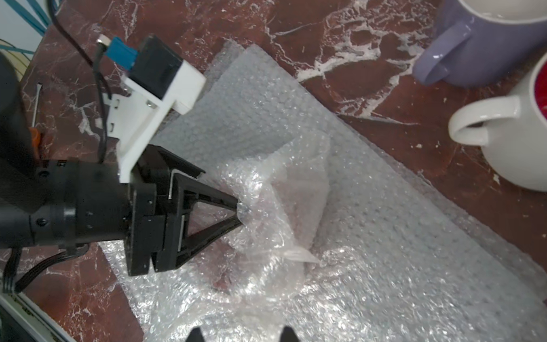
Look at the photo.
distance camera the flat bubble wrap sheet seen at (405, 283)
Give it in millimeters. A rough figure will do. about 257 mm
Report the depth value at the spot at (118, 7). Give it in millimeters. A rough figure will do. about 468 mm
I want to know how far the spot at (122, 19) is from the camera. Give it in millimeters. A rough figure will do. about 455 mm
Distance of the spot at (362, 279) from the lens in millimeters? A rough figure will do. about 264 mm
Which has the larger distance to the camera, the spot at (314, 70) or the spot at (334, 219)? the spot at (314, 70)
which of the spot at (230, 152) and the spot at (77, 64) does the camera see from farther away the spot at (77, 64)
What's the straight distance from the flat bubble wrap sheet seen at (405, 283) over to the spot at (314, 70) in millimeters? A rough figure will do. about 236 mm
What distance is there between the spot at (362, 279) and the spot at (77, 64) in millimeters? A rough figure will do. about 545 mm
